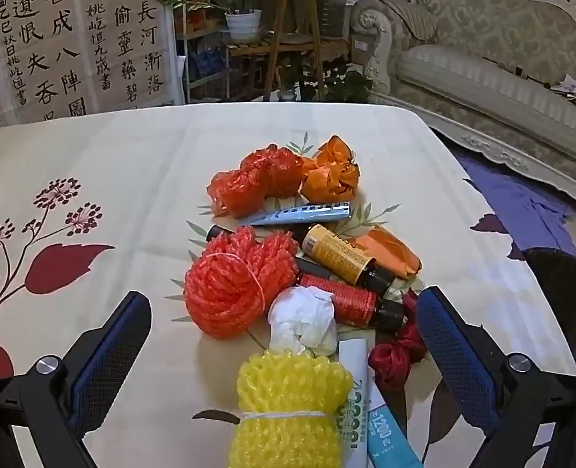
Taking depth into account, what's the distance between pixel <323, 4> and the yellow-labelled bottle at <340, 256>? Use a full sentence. The straight-line distance between pixel <323, 4> and the yellow-labelled bottle at <340, 256> is 138.7 cm.
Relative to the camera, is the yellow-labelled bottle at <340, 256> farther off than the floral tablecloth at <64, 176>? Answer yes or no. No.
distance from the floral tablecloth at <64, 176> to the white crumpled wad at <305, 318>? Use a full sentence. Measured point to point, the floral tablecloth at <64, 176> and the white crumpled wad at <305, 318> are 31.2 cm apart.
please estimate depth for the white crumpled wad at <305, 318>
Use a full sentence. The z-distance from the camera to the white crumpled wad at <305, 318> is 17.0 cm.
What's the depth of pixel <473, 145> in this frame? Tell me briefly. The range from the camera to pixel <473, 145> is 144.2 cm.
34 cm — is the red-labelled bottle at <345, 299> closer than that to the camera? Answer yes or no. Yes.
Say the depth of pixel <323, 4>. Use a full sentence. From the viewpoint of this photo, pixel <323, 4> is 117.0 cm away.
